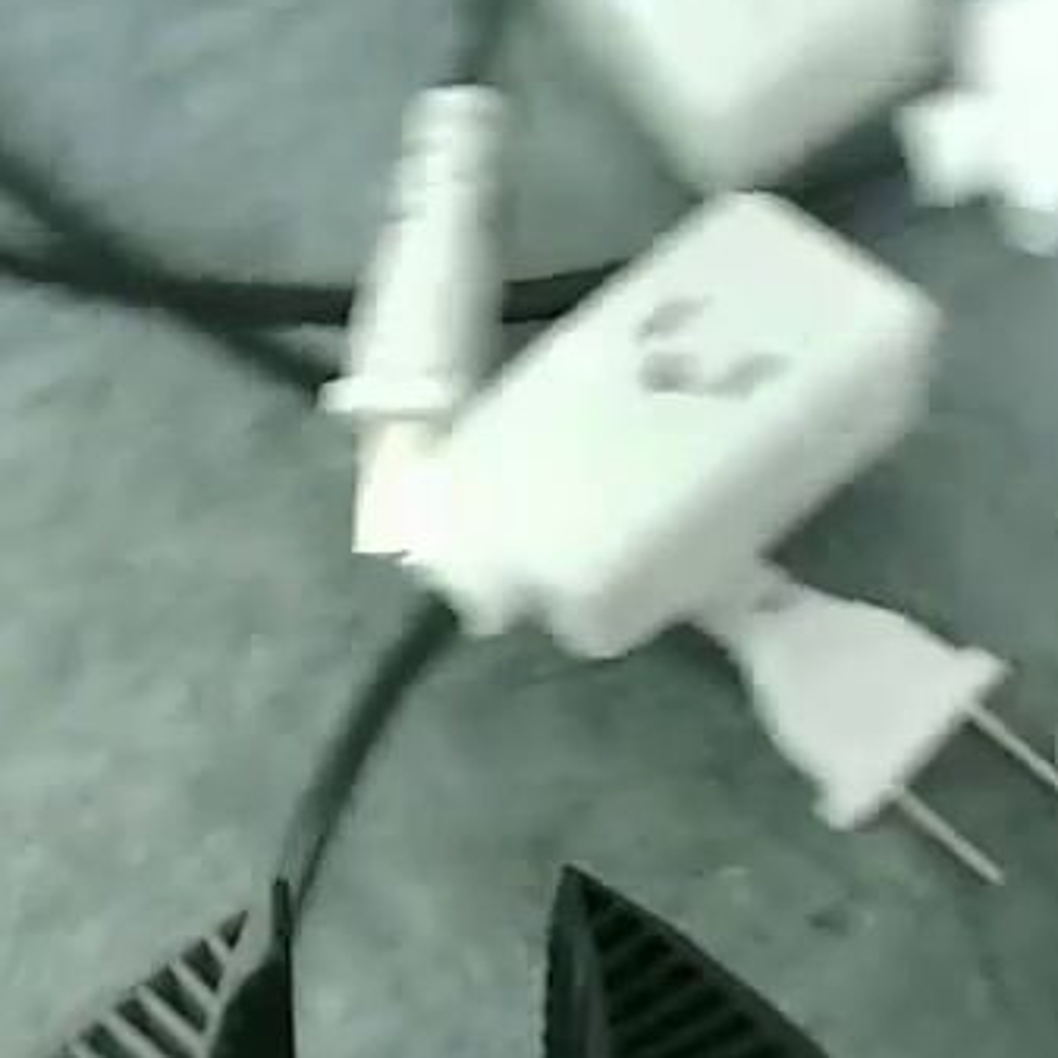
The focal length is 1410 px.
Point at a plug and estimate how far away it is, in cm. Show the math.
Pixel: (748, 48)
Edges: (594, 62), (933, 62)
Size in pixels = 933 - 594 = 339 px
Physical size: about 4.0 cm
Depth = focal length * physical size / size in pixels = 1410 * 4.0 / 339 = 16.6 cm
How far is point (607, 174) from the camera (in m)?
0.181
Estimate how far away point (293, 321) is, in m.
0.184
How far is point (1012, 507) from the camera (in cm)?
16.8
